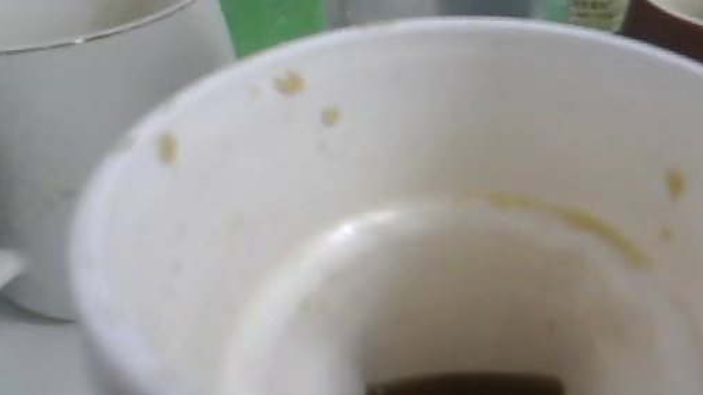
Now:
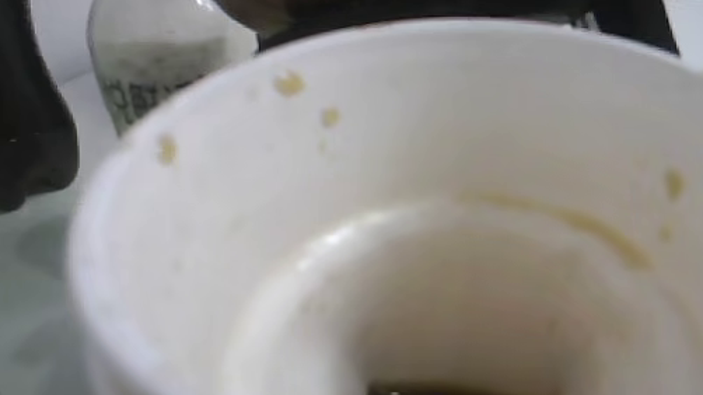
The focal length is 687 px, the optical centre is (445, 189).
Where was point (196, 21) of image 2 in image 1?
out of view
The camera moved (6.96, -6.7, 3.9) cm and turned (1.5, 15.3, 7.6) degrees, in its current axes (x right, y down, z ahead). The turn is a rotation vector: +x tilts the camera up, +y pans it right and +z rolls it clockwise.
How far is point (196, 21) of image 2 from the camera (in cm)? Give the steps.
Match in image 1: out of view, so can't triangulate
Estimated depth ≈ 23.4 cm
